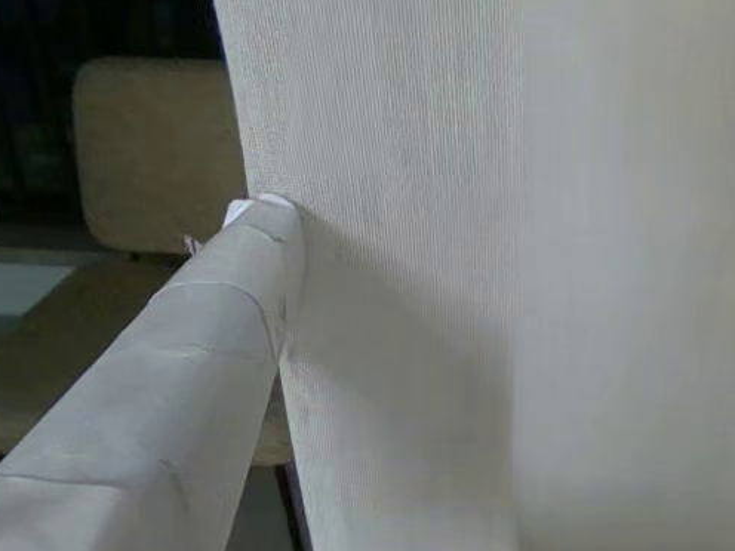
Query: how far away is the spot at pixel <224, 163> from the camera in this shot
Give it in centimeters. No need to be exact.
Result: 202
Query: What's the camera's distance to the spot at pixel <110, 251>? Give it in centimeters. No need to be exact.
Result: 239
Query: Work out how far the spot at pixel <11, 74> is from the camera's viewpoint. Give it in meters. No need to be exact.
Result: 2.35
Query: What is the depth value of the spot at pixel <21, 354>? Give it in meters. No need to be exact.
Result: 1.87
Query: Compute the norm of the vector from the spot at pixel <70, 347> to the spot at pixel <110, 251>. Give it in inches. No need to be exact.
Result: 22
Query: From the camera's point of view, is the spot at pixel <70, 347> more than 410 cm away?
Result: Nope.
